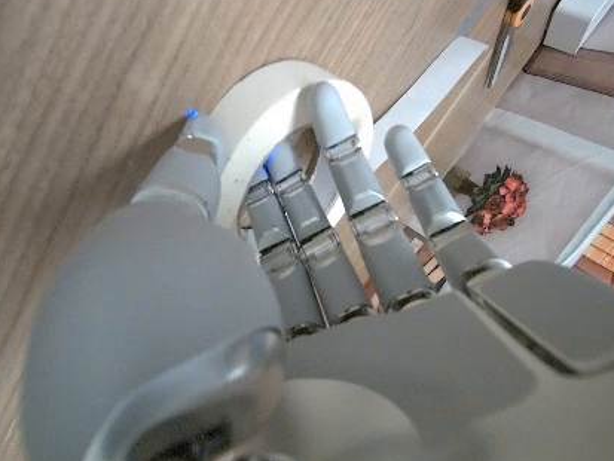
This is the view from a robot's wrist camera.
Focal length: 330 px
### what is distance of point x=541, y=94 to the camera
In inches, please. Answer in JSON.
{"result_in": 19.3}

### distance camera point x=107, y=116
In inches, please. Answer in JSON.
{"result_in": 4.3}

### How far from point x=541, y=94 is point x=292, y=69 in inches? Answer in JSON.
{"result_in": 19.4}

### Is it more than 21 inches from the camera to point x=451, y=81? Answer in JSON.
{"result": false}

